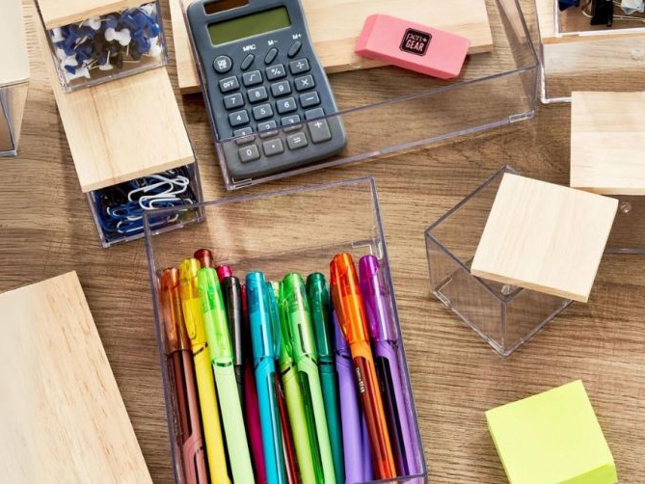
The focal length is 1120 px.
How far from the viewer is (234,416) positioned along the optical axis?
0.82m

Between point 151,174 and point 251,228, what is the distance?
0.30 feet

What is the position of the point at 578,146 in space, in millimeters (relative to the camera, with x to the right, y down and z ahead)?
(204, -76, 886)

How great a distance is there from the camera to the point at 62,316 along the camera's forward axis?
2.98 ft

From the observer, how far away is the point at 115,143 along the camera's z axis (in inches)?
35.4

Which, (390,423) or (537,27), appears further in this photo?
(537,27)

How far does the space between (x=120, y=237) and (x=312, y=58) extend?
224 mm

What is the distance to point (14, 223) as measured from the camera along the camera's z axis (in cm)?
96

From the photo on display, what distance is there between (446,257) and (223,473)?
0.79 feet

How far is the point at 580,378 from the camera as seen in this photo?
88 cm

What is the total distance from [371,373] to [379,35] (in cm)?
31

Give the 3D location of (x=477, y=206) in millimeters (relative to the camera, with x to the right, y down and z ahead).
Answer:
(126, -29, 905)

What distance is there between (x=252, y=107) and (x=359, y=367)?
0.25 metres

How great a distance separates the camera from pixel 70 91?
931 millimetres

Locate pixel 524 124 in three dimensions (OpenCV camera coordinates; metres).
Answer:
(0.18, -0.10, 0.97)

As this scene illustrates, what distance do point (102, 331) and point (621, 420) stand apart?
42 cm

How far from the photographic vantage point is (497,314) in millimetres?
876

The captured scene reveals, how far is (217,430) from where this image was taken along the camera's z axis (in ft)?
2.70

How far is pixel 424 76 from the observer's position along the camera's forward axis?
3.22 feet
